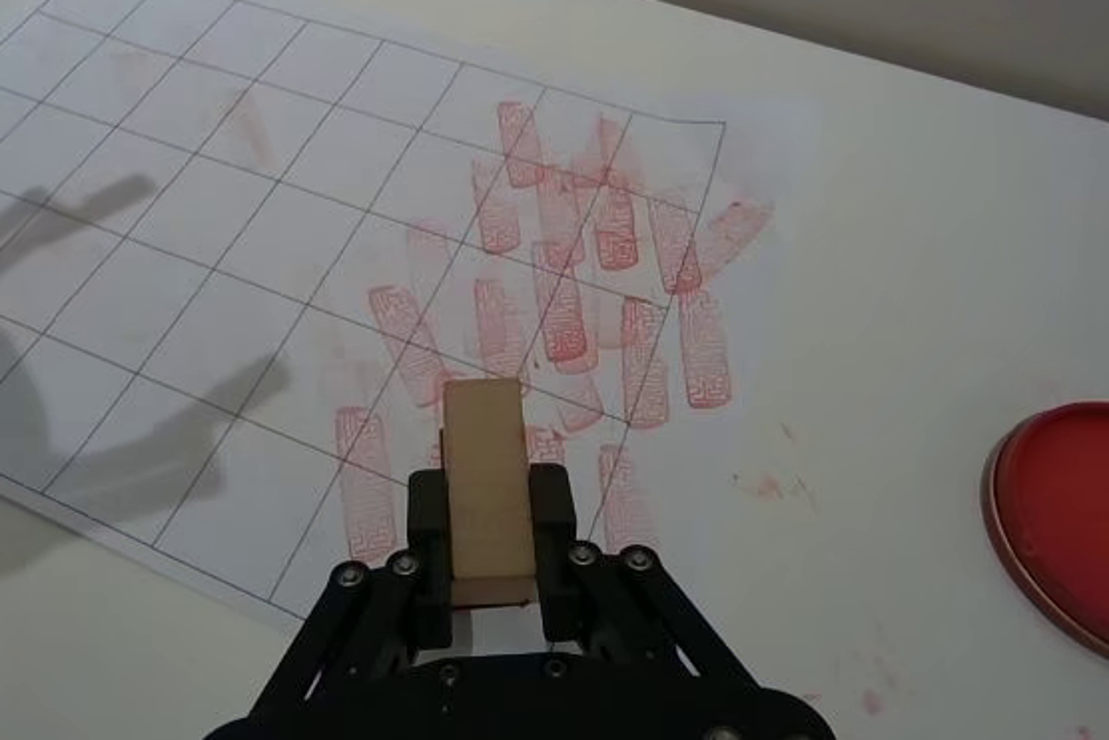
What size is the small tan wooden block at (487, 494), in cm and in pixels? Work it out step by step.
Real size ~ 4.8 cm
Endpoints: (480, 379), (494, 606)
Size in pixels = sqrt((494 - 480)**2 + (606 - 379)**2) = 227 px
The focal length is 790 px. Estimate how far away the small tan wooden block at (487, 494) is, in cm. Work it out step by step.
Distance from the camera = focal length * real size / size in pixels = 790 * 4.8 / 227 = 16.7 cm
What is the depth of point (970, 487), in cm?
19.8
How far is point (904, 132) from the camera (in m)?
0.252
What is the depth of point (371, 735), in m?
0.100
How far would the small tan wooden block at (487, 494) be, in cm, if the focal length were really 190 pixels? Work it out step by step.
Distance from the camera = focal length * real size / size in pixels = 190 * 4.8 / 227 = 4.0 cm
